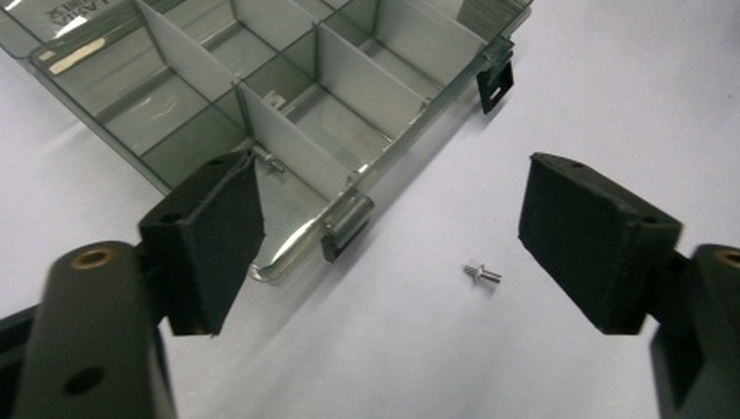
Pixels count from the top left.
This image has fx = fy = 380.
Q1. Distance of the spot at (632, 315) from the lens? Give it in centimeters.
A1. 7.6 cm

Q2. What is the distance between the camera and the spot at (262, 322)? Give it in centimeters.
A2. 15.9 cm

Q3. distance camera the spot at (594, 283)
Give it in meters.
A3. 0.079 m

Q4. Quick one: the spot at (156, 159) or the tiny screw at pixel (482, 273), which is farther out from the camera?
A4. the tiny screw at pixel (482, 273)

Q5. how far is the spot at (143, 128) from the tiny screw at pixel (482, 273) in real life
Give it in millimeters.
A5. 177 mm

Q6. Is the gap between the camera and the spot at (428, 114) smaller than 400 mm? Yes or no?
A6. yes

